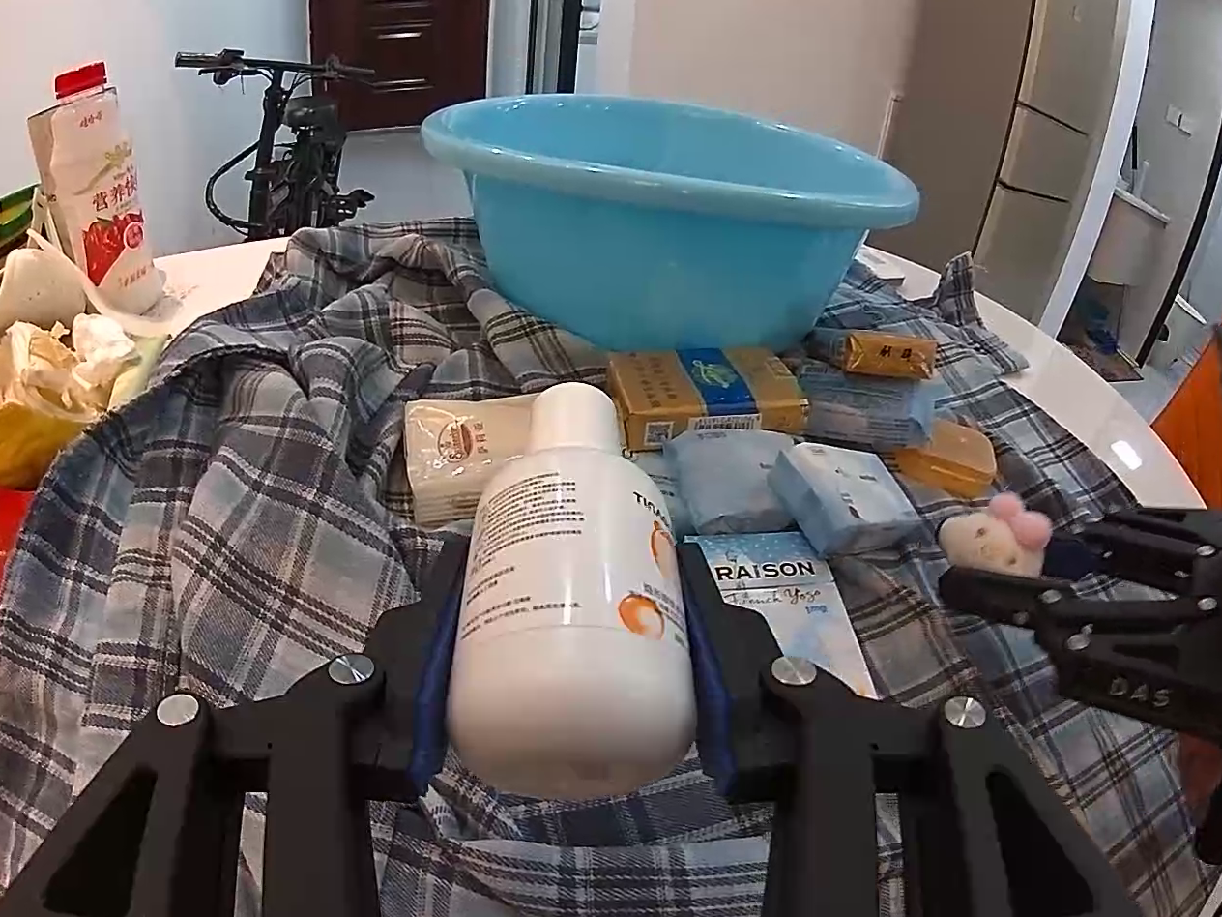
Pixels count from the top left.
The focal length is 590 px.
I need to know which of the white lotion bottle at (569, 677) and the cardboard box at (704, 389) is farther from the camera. The cardboard box.
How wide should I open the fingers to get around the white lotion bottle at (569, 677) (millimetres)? 35 millimetres.
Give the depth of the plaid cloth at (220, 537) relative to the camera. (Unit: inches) 6.8 inches.
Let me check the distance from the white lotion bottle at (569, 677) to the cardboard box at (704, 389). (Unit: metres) 0.199 metres.
